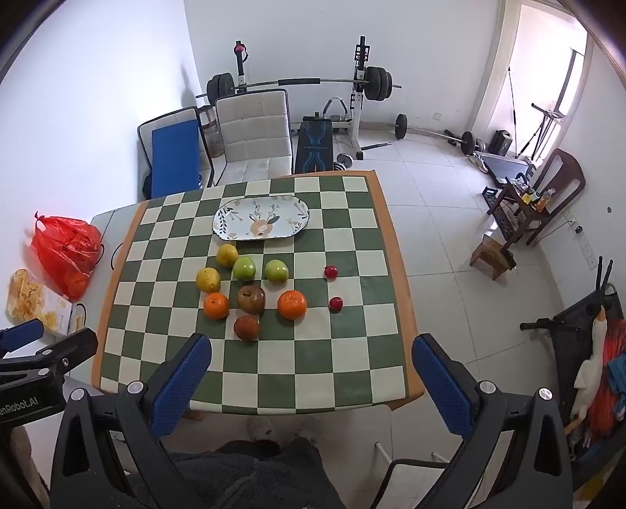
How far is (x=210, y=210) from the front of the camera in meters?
0.71

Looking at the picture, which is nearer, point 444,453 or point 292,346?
point 292,346

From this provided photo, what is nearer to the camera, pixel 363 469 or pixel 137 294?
pixel 137 294

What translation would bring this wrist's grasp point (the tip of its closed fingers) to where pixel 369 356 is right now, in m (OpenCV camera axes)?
(0.127, 0.160, 0.357)

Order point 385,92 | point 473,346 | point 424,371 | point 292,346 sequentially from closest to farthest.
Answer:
1. point 424,371
2. point 292,346
3. point 473,346
4. point 385,92

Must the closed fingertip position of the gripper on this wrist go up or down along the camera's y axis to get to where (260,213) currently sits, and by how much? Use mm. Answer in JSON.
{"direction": "up", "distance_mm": 190}

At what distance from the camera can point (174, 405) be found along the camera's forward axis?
0.07 m

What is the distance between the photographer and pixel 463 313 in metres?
1.26

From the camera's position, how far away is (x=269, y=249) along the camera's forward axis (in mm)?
627

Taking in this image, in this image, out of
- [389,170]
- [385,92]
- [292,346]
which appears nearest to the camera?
[292,346]

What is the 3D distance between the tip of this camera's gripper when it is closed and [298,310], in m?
0.38

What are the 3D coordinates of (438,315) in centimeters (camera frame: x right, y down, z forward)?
(75.5, 29.1, 126.3)

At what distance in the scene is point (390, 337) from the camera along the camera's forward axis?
50.5cm

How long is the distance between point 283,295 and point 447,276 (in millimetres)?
1294

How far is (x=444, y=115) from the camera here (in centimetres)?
207.5

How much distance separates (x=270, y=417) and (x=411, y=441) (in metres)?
0.72

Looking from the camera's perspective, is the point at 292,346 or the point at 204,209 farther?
the point at 204,209

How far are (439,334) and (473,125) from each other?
8.365 ft

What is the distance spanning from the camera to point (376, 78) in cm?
144.5

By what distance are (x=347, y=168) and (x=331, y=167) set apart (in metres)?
0.25

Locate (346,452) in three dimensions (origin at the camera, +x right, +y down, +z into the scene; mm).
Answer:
(172, 895, 896)

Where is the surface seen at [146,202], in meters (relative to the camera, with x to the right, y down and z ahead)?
(-0.632, -0.244, 0.749)

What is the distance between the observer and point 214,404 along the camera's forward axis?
430 mm

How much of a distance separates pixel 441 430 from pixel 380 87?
2.36 m

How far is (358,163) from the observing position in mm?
1971

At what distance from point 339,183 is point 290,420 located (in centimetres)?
104.1

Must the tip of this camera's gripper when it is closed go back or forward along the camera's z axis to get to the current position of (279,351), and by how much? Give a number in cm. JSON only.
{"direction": "forward", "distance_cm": 36.7}
